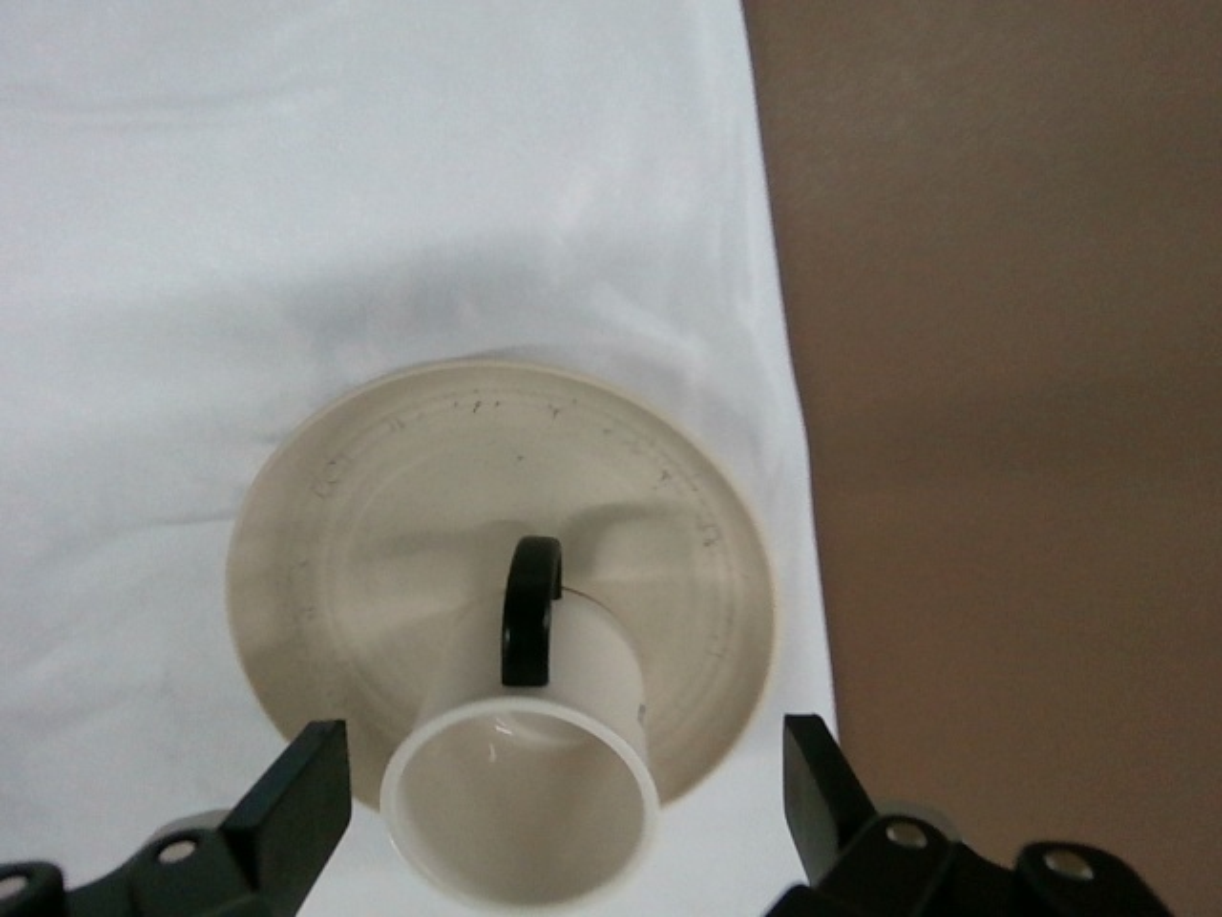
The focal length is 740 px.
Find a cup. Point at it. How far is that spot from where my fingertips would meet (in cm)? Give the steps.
Where the fingertips would meet: at (566, 730), depth: about 16.4 cm
Cup: at (520, 793), depth: about 32.7 cm
Ahead = object depth - fingertip depth = 32.7 - 16.4 = 16.3 cm
Right of the fingertips: about -3.2 cm
Down from the fingertips: about 8.8 cm
Distance = sqrt(ahead^2 + right^2 + down^2) = sqrt(16.3^2 + (-3.2)^2 + 8.8^2) = 18.8 cm
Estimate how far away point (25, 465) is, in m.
0.308
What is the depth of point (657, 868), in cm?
36.7
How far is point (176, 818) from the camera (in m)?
0.365
